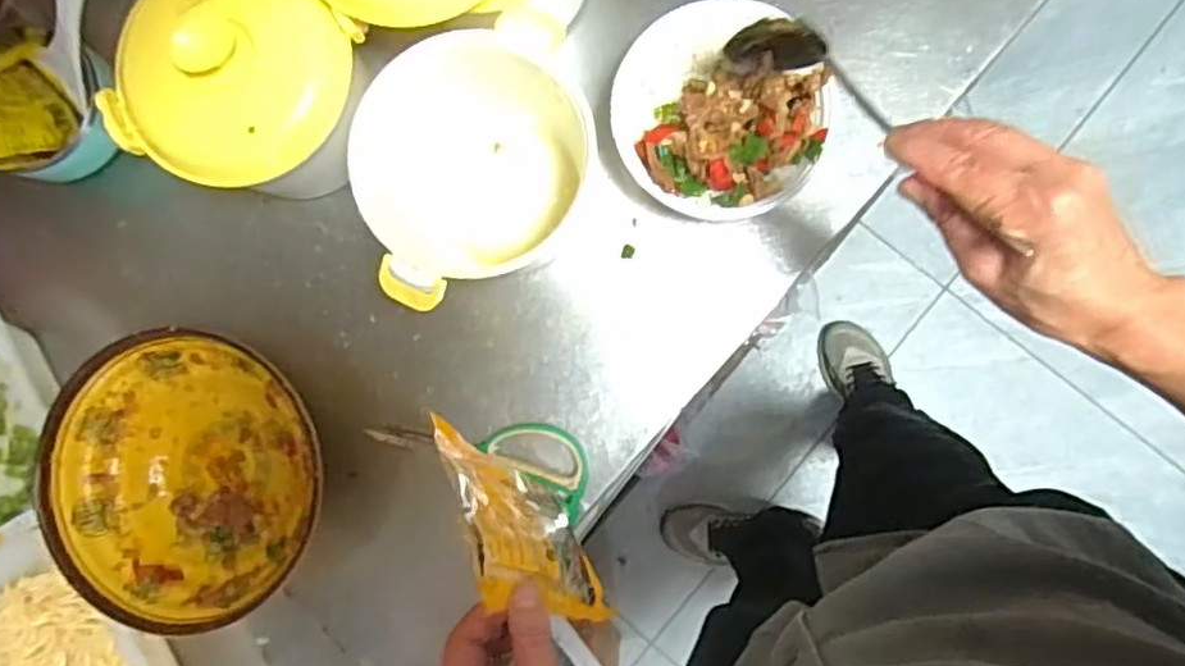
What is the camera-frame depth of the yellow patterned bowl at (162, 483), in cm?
62.0
